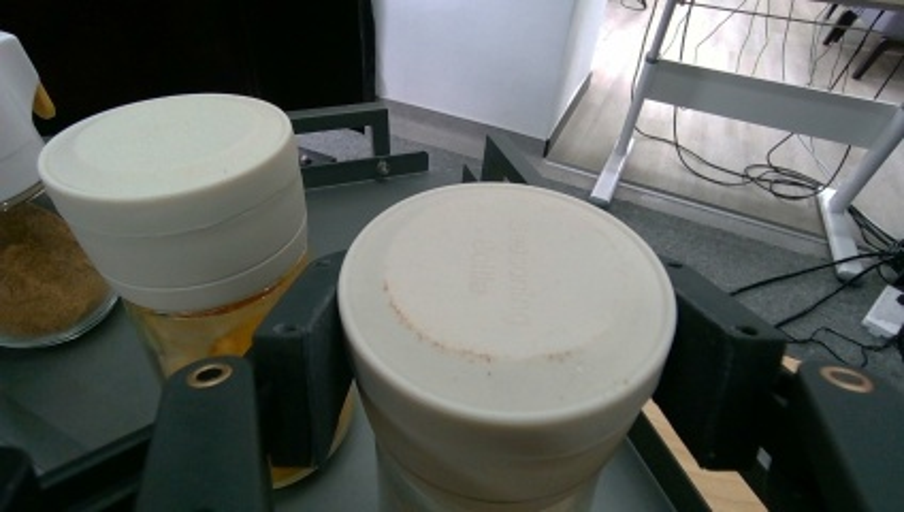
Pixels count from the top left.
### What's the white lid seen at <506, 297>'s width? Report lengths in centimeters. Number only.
5.4

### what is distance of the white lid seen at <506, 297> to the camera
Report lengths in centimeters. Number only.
7.5

